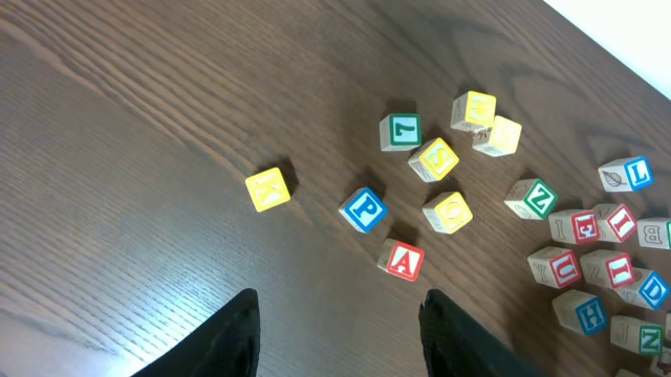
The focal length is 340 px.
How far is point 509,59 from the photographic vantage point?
36.8cm

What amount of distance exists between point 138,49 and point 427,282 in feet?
1.14

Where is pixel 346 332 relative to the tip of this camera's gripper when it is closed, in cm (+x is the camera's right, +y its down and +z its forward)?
(0.9, 10.3, 22.9)

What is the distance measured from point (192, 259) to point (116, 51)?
19.7 centimetres

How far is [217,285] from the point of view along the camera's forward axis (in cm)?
30.6

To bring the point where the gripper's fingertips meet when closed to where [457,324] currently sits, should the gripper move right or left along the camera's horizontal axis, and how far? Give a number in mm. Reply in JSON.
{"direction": "right", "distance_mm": 27}

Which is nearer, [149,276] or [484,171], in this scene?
[149,276]

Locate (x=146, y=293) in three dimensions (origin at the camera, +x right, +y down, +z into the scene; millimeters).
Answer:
(-167, 92, 296)

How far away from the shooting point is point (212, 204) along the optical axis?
309 millimetres

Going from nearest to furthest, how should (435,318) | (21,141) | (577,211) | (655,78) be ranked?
(435,318)
(21,141)
(577,211)
(655,78)

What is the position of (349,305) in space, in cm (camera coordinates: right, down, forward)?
(1.1, 11.1, 32.5)

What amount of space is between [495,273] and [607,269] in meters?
0.11

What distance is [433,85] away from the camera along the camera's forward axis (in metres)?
0.35

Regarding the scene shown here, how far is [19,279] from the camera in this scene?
28.0 centimetres

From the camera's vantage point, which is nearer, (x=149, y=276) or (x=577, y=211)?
(x=149, y=276)

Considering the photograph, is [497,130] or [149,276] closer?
[149,276]

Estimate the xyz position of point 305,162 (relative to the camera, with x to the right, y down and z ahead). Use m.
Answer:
(-0.031, -0.025, 0.325)

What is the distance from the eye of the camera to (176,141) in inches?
12.04

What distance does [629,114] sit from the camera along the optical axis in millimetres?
392

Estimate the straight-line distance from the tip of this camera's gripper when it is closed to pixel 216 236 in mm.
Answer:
239

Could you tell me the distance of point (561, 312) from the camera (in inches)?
13.95

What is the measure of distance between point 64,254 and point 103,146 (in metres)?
0.10

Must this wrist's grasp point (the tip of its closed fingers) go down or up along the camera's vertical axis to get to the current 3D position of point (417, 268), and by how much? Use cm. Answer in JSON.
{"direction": "down", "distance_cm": 3.8}

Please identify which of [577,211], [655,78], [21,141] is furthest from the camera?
[655,78]

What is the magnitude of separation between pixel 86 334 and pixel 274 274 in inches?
6.43

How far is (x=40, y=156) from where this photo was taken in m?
0.29

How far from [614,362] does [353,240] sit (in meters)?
0.33
